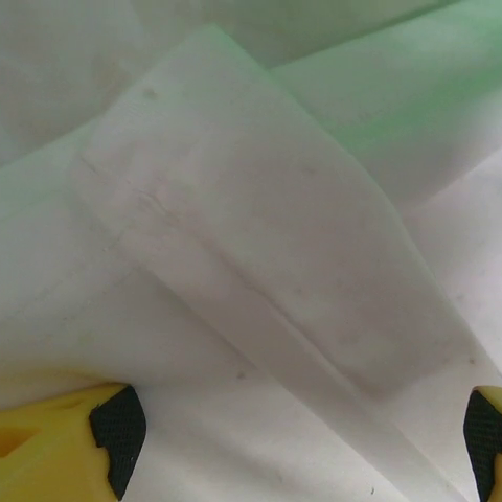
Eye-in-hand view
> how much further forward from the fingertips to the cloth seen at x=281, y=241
2.7 cm.
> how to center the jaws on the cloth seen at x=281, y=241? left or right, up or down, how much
Left by 0.4 cm; up by 2.9 cm.
